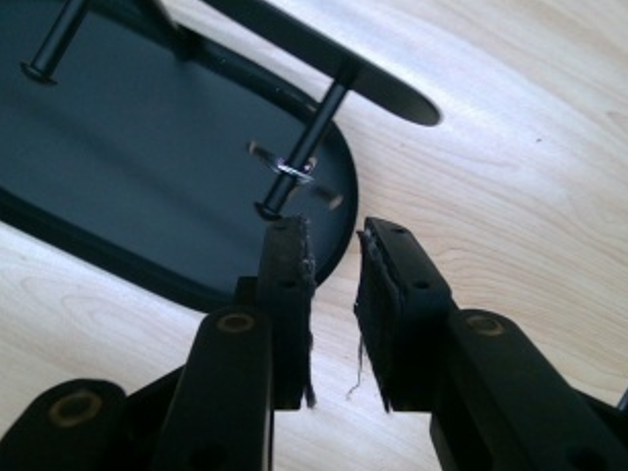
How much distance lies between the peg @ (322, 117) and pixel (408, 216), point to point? 0.213 meters
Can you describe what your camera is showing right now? Two dark gripper fingers point toward a black stand with a rounded tray base and short pegs, one of which has a small shiny item hanging on it, all on a pale wood-grain surface.
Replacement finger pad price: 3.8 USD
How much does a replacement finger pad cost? A replacement finger pad costs 3.8 USD.
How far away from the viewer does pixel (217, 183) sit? 0.295 meters
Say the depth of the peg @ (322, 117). 0.108 meters
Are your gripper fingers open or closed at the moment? Open, with a gap between them.
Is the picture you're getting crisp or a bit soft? It's a bit soft and grainy, with fine details slightly blurred.
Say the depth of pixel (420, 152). 0.305 meters
